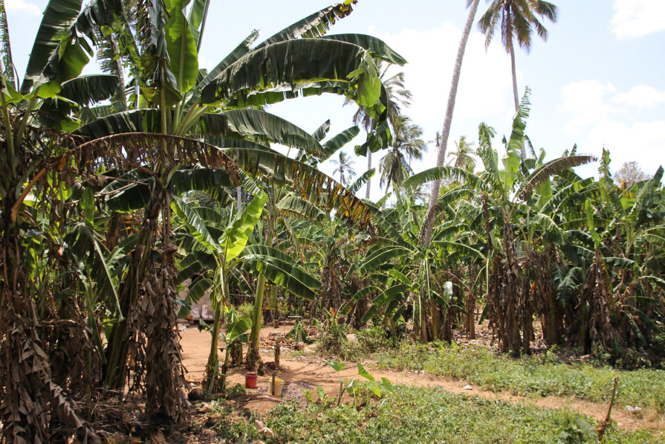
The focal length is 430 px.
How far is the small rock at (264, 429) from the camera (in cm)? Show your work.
Edges: (255, 420), (274, 436)
Physical span ~ 33.2 cm
Apparent span = sqrt((274 - 255)**2 + (436 - 420)**2) = 25 px
Distance from the camera = focal length * physical span / apparent span = 430 * 33.2 / 25 = 571.0 cm
